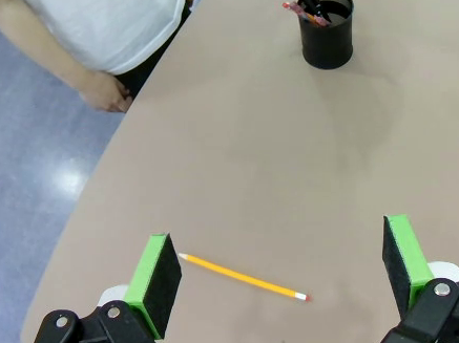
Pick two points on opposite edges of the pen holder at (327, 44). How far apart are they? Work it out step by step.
Physical size ≈ 7.3 cm
Opposite edges: (300, 27), (351, 28)
Apparent size = √((351 - 300)² + (28 - 27)²) = 51 px
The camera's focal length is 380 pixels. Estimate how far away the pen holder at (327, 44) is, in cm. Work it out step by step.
Depth = focal length × physical size / apparent size = 380 × 7.3 / 51 = 54.4 cm
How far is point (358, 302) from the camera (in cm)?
42.9
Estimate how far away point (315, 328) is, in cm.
42.3
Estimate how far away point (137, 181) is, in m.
0.554
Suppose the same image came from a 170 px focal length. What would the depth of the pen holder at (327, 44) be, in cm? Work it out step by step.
Depth = focal length × physical size / apparent size = 170 × 7.3 / 51 = 24.3 cm
